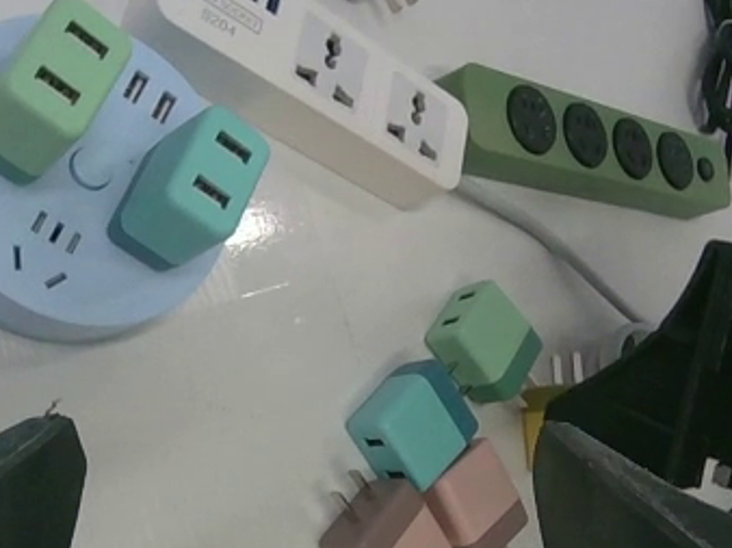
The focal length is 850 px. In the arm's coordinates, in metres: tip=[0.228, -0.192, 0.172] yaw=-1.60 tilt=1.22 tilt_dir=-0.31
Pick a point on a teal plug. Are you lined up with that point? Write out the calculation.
Teal plug: at (185, 202)
Spot straight below the gripper: (18, 475)
Gap right in the picture ≈ 0.018 m
Gap up in the picture ≈ 0.077 m
Picture right, in the arm's axes = (cos(yaw), sin(yaw)) = (cos(-1.60), sin(-1.60)) = (-0.029, -1.000)
Picture up, in the arm's axes = (-sin(yaw), cos(yaw)) = (1.000, -0.029)
Move = gap right × picture right + gap up × picture up = 0.018 × (-0.029, -1.000) + 0.077 × (1.000, -0.029) = (0.076, -0.020) m
Target = tip + move = (0.228, -0.192) + (0.076, -0.020) = (0.304, -0.212) m
Distance to move = √(0.076² + (-0.020)²) = 0.079 m
Lined up (within 0.02 m)? 0.079 ≥ 0.02, so no
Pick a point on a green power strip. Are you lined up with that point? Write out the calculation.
Green power strip: at (542, 137)
Spot straight below the gripper: (18, 475)
Gap right in the picture ≈ 0.236 m
Gap up in the picture ≈ 0.182 m
Picture right, in the arm's axes = (cos(yaw), sin(yaw)) = (cos(-1.60), sin(-1.60)) = (-0.029, -1.000)
Picture up, in the arm's axes = (-sin(yaw), cos(yaw)) = (1.000, -0.029)
Move = gap right × picture right + gap up × picture up = 0.236 × (-0.029, -1.000) + 0.182 × (1.000, -0.029) = (0.175, -0.241) m
Target = tip + move = (0.228, -0.192) + (0.175, -0.241) = (0.403, -0.433) m
Distance to move = √(0.175² + (-0.241)²) = 0.298 m
Lined up (within 0.02 m)? 0.298 ≥ 0.02, so no
